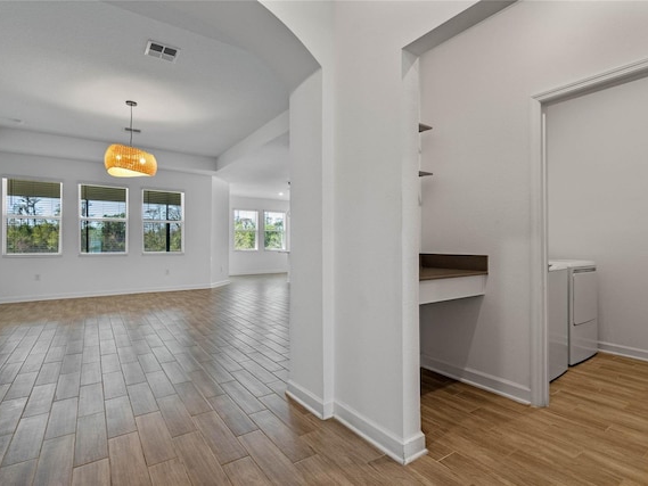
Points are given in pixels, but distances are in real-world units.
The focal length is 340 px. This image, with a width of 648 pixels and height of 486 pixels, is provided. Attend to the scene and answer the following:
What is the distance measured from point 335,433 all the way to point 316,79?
84.6 inches

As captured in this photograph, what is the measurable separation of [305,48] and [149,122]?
14.4ft

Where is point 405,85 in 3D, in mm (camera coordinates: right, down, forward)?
(417, -795, 1713)

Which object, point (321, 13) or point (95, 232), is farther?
point (95, 232)

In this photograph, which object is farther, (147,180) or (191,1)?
(147,180)

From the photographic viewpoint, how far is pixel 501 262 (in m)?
2.44

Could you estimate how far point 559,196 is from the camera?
3.71 metres

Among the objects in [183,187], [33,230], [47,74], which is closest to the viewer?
[47,74]

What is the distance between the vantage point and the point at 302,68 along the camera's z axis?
2.24 m

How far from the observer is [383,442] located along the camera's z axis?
1765mm

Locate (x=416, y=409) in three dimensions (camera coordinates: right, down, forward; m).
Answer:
(0.48, 0.85, 1.74)

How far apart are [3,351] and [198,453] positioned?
3.03m

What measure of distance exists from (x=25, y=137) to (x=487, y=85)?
23.5 ft

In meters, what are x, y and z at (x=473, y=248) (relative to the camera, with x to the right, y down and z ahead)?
(1.17, 0.05, 2.64)

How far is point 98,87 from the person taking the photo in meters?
4.19

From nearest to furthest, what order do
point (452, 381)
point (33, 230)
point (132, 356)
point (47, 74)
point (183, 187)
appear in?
point (452, 381)
point (132, 356)
point (47, 74)
point (33, 230)
point (183, 187)

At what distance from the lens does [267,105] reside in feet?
15.8

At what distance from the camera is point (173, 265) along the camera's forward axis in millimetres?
7681

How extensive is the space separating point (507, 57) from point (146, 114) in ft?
15.8

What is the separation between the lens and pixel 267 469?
1609 mm

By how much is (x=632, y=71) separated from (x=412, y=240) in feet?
5.32

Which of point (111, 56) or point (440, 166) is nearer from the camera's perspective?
point (440, 166)

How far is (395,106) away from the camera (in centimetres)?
173
